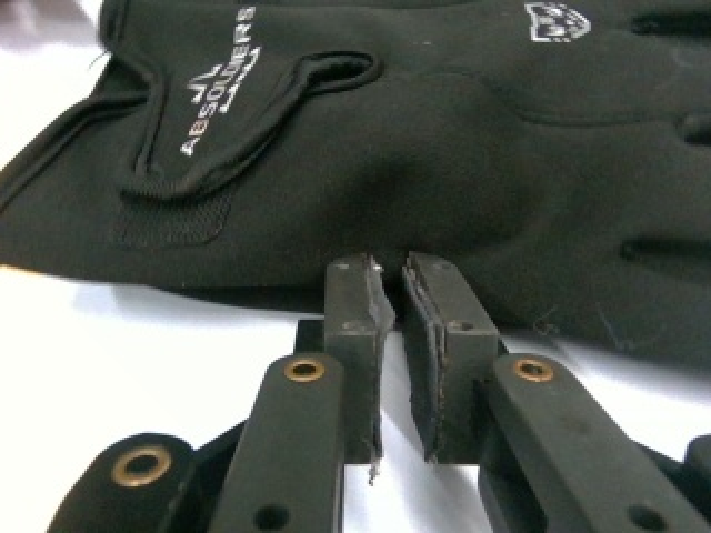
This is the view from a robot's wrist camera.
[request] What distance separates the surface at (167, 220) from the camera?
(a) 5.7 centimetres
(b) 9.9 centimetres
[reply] b
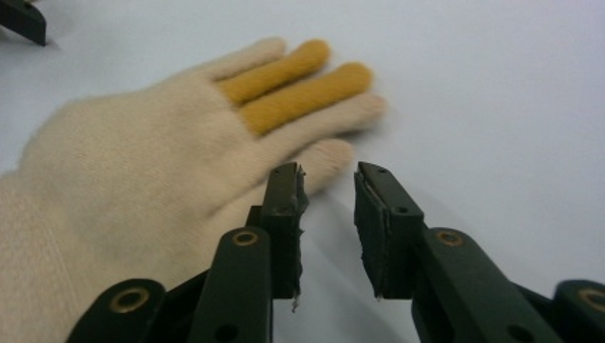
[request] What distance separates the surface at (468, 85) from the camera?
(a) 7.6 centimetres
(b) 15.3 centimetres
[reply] b
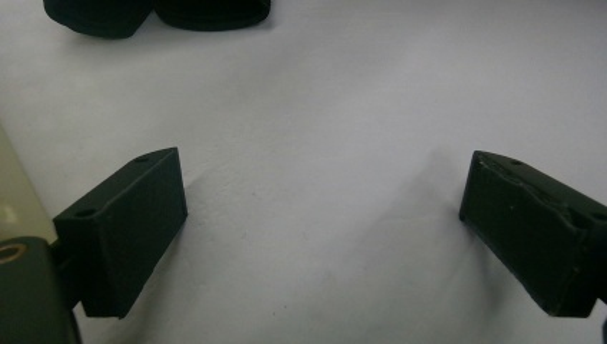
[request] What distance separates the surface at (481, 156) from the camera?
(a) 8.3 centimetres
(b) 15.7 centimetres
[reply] a
